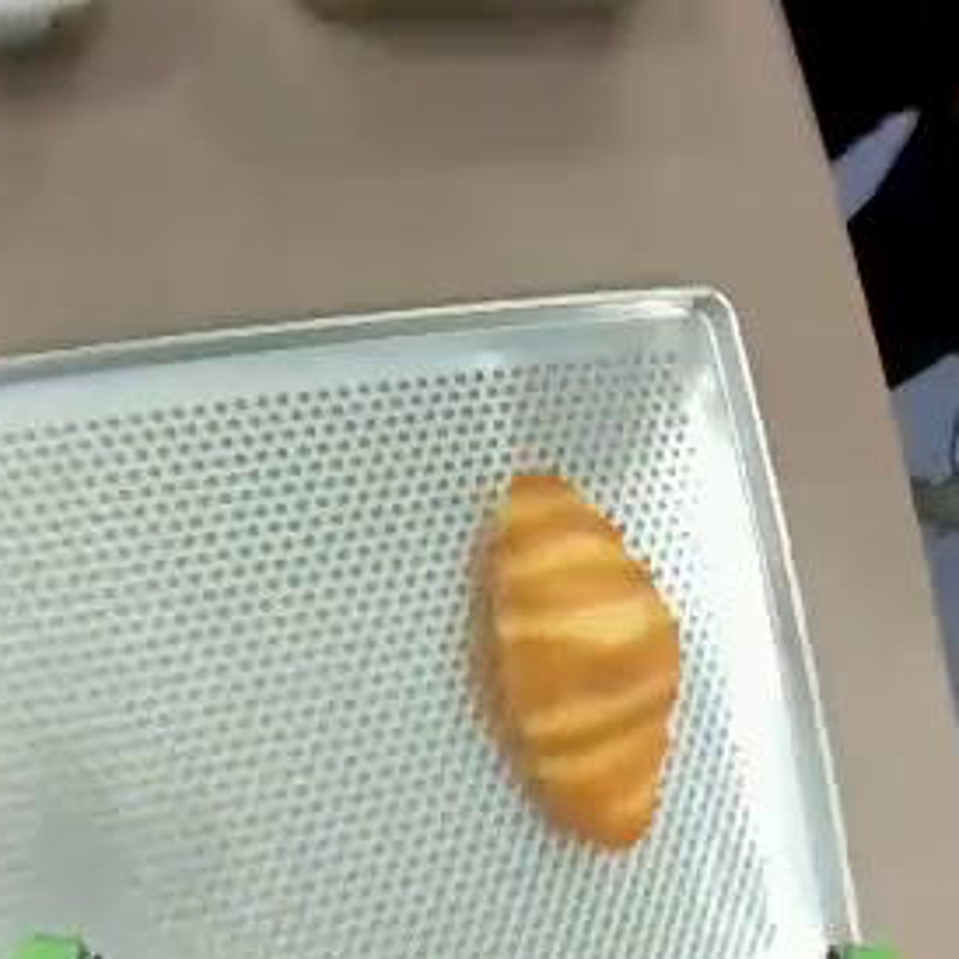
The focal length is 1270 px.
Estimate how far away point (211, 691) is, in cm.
45.9
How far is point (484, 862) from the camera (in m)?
0.483
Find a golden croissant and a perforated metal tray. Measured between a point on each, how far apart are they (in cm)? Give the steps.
Golden croissant: at (579, 652), depth ≈ 45.5 cm
Perforated metal tray: at (103, 729), depth ≈ 44.5 cm
Difference across the image ≈ 17.4 cm
Depth difference = 45.5 − 44.5 = 1.0 cm
Total distance = √(difference across the image² + depth difference²) = √(17.4² + 1.0²) = 17.4 cm
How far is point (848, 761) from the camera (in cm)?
54.1
